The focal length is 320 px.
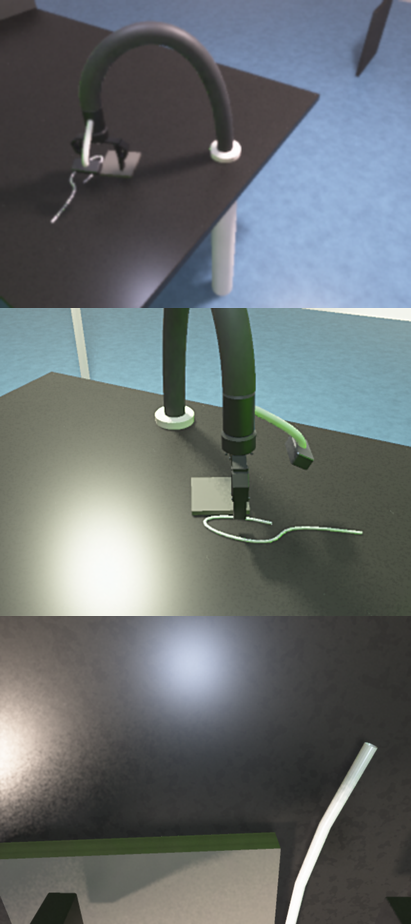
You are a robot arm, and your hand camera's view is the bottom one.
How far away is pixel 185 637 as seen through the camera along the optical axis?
0.294 ft

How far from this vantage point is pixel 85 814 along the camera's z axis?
0.373 ft

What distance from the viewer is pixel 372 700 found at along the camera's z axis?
9.8 cm

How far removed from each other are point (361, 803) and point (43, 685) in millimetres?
110

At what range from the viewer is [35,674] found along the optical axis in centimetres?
9.3

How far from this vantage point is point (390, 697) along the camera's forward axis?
0.322 ft

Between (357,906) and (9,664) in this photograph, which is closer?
(9,664)

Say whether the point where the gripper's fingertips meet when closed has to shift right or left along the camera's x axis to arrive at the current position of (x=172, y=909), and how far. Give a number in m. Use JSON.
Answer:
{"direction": "left", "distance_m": 0.020}

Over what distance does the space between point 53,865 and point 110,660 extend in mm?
71

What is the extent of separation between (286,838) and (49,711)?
0.091 metres

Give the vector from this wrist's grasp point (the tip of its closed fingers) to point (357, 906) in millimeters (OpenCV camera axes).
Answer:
(55, 8, 28)

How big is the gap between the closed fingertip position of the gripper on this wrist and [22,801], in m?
0.080

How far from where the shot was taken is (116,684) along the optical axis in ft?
0.311

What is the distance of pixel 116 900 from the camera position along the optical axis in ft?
0.390

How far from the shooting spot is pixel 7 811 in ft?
0.369

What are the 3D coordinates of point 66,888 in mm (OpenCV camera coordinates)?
(-49, 42, 116)

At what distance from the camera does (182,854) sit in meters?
0.110

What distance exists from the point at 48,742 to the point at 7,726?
0.042 ft

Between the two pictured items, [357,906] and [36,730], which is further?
[357,906]

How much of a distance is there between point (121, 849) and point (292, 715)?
0.238 feet

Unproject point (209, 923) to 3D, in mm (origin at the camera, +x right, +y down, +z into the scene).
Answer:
(2, 59, 125)

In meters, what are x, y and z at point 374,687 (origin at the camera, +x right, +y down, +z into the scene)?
(0.050, -0.024, 0.097)

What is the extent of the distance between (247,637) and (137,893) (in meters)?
0.093
